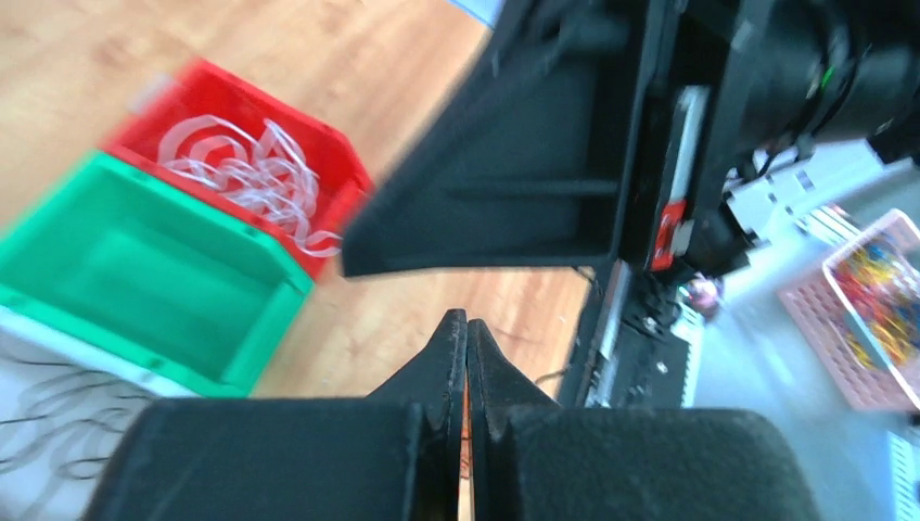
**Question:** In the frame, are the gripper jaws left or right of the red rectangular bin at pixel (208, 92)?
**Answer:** Right

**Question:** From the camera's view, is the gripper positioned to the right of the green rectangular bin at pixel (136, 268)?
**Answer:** Yes

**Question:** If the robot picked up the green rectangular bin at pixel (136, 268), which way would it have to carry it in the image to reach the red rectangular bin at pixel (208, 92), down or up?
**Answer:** Up

